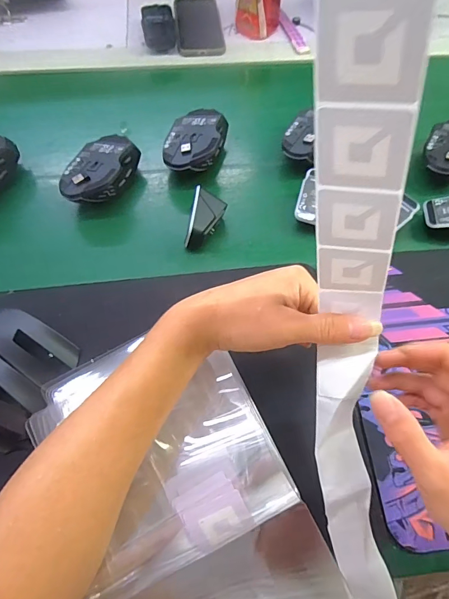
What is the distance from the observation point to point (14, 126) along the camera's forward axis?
55.9cm

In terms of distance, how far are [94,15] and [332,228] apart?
706 mm

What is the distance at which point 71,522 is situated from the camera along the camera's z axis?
212 mm

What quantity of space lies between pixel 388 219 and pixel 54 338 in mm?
327

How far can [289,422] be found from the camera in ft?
1.26

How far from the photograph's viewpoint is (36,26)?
64.5 cm

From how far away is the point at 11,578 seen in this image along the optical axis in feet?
0.65

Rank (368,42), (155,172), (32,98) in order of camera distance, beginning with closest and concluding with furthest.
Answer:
(368,42)
(155,172)
(32,98)

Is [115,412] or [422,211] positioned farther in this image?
[422,211]

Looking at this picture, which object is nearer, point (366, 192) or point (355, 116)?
point (355, 116)

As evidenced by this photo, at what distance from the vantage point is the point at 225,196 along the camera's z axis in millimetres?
508

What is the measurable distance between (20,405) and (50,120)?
1.400 feet

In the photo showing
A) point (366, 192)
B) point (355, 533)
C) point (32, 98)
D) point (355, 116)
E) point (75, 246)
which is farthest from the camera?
point (32, 98)

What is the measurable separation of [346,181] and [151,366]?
158 mm

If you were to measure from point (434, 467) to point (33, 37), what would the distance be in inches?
31.72

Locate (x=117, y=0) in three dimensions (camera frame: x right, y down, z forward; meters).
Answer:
(-0.195, -0.543, 0.688)

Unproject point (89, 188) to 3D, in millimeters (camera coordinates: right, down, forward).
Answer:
(-158, -130, 445)

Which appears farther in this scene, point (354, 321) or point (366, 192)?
point (354, 321)

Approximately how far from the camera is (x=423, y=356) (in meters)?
0.27

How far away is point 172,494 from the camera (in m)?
0.25

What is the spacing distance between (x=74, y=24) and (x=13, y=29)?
10.0 cm

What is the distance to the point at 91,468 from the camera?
0.726 ft

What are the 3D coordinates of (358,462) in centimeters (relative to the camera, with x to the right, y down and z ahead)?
(11.0, 13.5, 31.3)
